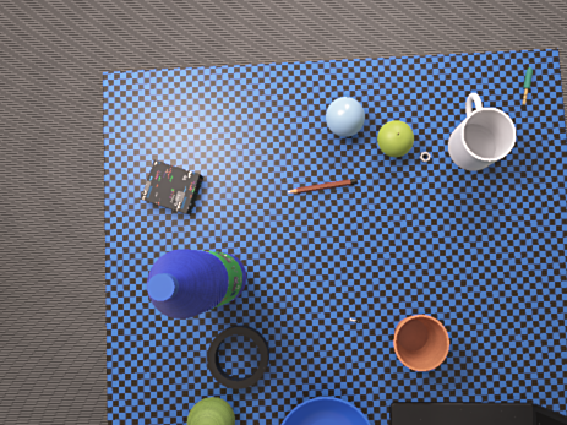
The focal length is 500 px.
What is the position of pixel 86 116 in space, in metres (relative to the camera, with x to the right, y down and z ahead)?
(-0.671, -0.327, 1.764)

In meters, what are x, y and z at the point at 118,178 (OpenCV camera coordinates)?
(-0.290, -0.060, 0.903)

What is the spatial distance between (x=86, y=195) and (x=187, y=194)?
3.311ft

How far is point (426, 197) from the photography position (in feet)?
2.788

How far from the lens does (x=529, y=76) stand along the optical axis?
2.765ft

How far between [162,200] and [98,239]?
954 mm

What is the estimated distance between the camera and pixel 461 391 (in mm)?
813

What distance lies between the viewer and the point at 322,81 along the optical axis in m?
0.887

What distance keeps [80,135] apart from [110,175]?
959mm

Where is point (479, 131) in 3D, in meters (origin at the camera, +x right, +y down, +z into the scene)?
(0.345, -0.143, 0.849)

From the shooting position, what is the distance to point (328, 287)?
33.47 inches

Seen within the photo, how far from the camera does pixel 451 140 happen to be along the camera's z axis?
2.737 feet

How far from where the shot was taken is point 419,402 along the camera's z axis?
811mm

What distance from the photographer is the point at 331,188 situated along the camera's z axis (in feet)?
2.823

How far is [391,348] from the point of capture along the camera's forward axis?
2.724 ft
